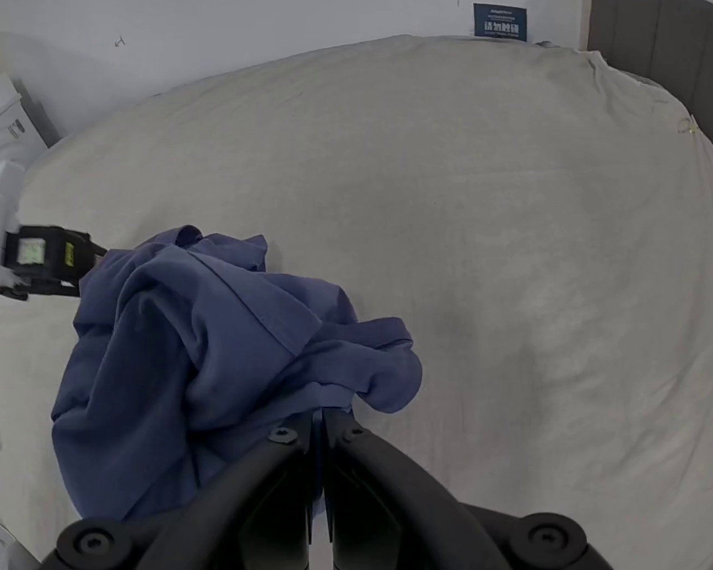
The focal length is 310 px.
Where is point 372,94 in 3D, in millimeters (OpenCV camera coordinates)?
(30, -282, 410)

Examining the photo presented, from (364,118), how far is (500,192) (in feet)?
0.664

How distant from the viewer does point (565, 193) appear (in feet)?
0.801

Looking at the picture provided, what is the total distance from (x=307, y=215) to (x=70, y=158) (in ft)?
2.752

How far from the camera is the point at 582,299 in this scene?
0.187 meters

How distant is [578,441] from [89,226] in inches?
21.67

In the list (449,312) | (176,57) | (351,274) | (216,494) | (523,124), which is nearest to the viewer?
(216,494)

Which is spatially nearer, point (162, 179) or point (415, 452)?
point (415, 452)

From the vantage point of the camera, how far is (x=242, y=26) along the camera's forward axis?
2.311 ft

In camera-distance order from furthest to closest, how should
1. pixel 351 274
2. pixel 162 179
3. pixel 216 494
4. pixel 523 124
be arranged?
pixel 162 179 > pixel 523 124 > pixel 351 274 > pixel 216 494

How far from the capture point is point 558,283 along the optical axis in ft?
0.647

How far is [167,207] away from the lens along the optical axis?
0.993 feet

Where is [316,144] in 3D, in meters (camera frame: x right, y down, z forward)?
(-0.044, -0.162, 0.335)

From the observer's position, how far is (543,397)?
0.158 meters

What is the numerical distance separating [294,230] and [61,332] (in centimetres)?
26.5

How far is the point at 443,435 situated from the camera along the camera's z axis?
0.156 metres

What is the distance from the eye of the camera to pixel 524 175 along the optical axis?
263 mm

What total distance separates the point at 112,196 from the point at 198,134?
0.556 feet

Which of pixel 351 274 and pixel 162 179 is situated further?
pixel 162 179

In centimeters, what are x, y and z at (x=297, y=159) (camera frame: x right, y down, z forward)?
(-6.2, -13.7, 32.0)

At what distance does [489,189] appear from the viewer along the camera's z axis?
257 millimetres

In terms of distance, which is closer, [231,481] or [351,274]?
[231,481]

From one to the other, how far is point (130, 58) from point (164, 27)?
201 millimetres
